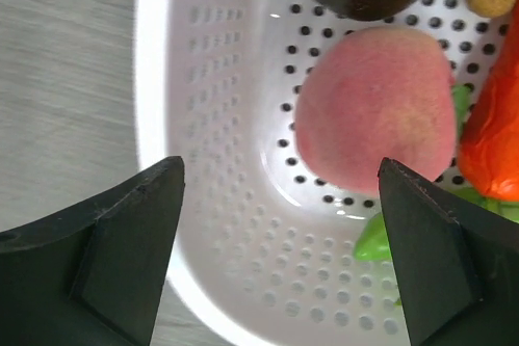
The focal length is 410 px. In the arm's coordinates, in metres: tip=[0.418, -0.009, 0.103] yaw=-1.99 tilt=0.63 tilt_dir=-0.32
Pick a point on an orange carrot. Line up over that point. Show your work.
Orange carrot: pixel (515, 129)
Going straight down, the gripper lands at: (291, 115)
Error right in the picture ≈ 0.098 m
Error up in the picture ≈ 0.009 m (as if seen from straight overhead; perspective puts the point's pixel below the landing spot)
Picture right, in the arm's axes = (cos(yaw), sin(yaw)) = (cos(-1.99), sin(-1.99)) = (-0.407, -0.913)
Picture up, in the arm's axes = (-sin(yaw), cos(yaw)) = (0.913, -0.407)
Move = error right × picture right + error up × picture up = 0.098 × (-0.407, -0.913) + 0.009 × (0.913, -0.407) = (-0.032, -0.093) m
Goal = tip + move = (0.418, -0.009) + (-0.032, -0.093) = (0.386, -0.102) m
Distance to move = √((-0.032)² + (-0.093)²) = 0.098 m
Already lined up (within 0.02 m)? 0.098 ≥ 0.02, so no
